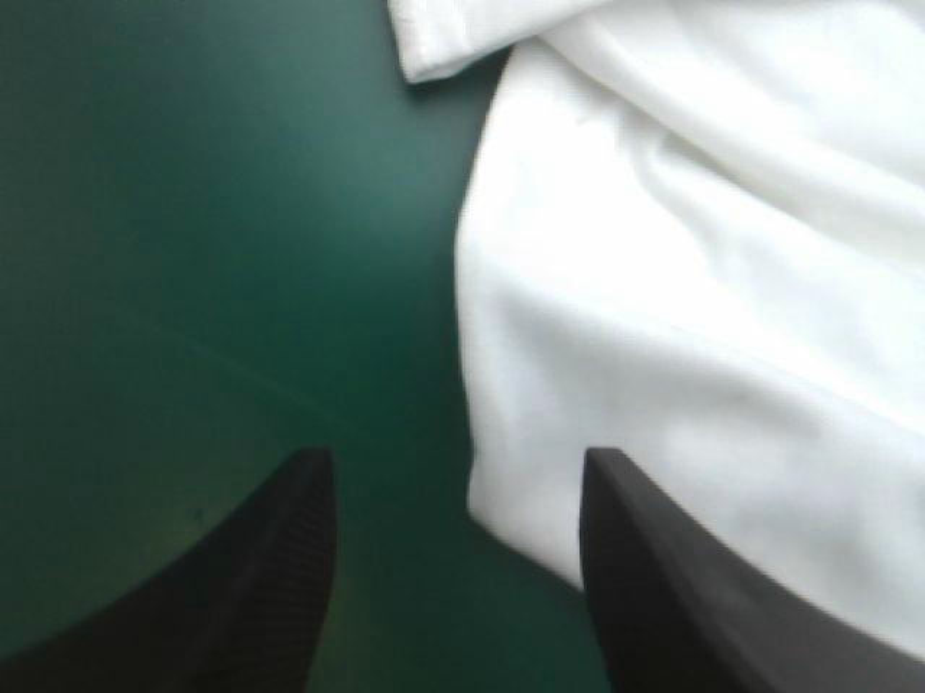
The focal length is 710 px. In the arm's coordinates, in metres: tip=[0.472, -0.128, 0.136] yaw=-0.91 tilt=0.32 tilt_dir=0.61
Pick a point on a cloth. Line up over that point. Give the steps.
Cloth: pixel (691, 231)
Spot straight below the gripper: (459, 431)
Error right in the picture: about 0.057 m
Error up in the picture: about 0.047 m
Picture right, in the arm's axes = (cos(yaw), sin(yaw)) = (cos(-0.91), sin(-0.91)) = (0.614, -0.790)
Picture up, in the arm's axes = (-sin(yaw), cos(yaw)) = (0.790, 0.614)
Move = error right * picture right + error up * picture up = 0.057 * (0.614, -0.790) + 0.047 * (0.790, 0.614) = (0.072, -0.016) m
Goal = tip + move = (0.472, -0.128) + (0.072, -0.016) = (0.544, -0.144) m
Distance to move = sqrt(0.072^2 + (-0.016)^2) = 0.074 m
Already lined up (within 0.02 m)? 0.074 >= 0.02, so no
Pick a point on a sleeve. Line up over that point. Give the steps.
Sleeve: pixel (444, 35)
Spot straight below the gripper: (459, 431)
Error right in the picture: about 0.000 m
Error up in the picture: about 0.094 m
Picture right, in the arm's axes = (cos(yaw), sin(yaw)) = (cos(-0.91), sin(-0.91)) = (0.614, -0.790)
Picture up, in the arm's axes = (-sin(yaw), cos(yaw)) = (0.790, 0.614)
Move = error right * picture right + error up * picture up = 0.000 * (0.614, -0.790) + 0.094 * (0.790, 0.614) = (0.074, 0.058) m
Goal = tip + move = (0.472, -0.128) + (0.074, 0.058) = (0.546, -0.070) m
Distance to move = sqrt(0.074^2 + 0.058^2) = 0.094 m
Already lined up (within 0.02 m)? 0.094 >= 0.02, so no
